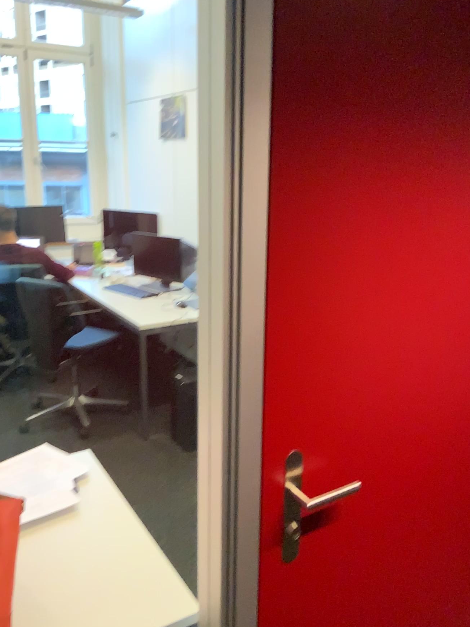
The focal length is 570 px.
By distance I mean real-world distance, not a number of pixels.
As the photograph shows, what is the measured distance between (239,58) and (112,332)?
2.89 metres

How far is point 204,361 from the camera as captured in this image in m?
0.96

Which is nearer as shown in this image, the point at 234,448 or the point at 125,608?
the point at 234,448

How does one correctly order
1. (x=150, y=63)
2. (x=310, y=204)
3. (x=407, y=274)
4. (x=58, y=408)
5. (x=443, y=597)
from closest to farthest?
1. (x=310, y=204)
2. (x=407, y=274)
3. (x=443, y=597)
4. (x=58, y=408)
5. (x=150, y=63)

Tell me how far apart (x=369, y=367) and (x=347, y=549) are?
407mm

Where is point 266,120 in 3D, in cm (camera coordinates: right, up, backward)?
(5, 30, -88)

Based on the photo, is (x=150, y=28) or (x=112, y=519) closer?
(x=112, y=519)

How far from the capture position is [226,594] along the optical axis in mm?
1081

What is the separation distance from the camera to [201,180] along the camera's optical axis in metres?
0.93

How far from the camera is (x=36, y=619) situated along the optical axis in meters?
1.22

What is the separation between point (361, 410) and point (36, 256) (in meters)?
3.56

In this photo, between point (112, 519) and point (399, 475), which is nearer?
point (399, 475)

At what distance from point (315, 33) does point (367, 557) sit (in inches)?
41.7

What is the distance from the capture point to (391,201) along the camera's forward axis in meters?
1.06

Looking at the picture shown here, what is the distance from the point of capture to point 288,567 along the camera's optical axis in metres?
1.14

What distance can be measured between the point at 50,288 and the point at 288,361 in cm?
282

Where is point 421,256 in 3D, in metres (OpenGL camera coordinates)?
(0.37, 0.11, -1.13)

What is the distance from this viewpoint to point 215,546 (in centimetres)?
105

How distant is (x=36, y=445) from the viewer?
3435 millimetres

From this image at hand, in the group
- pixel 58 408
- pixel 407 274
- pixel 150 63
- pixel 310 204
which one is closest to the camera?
pixel 310 204

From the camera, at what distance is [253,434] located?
1.01m

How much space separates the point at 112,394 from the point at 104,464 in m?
0.84

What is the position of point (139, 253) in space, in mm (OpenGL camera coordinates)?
(-726, 457, -4362)
